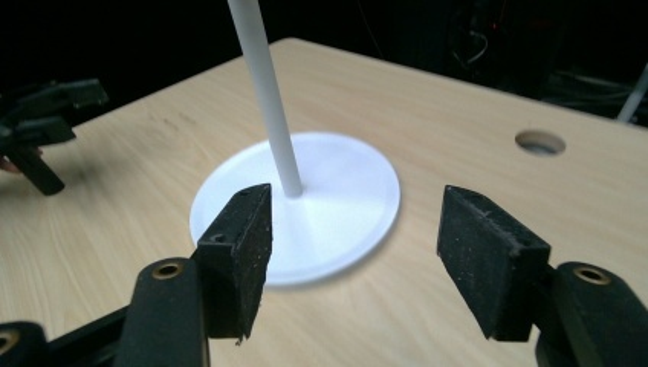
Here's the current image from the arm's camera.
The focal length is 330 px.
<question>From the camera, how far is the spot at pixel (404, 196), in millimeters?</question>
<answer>332 millimeters</answer>
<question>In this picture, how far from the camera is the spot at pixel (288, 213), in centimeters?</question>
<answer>31.9 centimeters</answer>
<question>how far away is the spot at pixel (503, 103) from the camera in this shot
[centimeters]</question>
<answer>43.4 centimeters</answer>
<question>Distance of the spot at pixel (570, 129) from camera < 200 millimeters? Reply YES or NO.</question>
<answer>NO</answer>
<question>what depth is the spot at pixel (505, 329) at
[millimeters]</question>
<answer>73 millimeters</answer>
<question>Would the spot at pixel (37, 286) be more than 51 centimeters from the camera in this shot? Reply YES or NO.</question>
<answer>NO</answer>
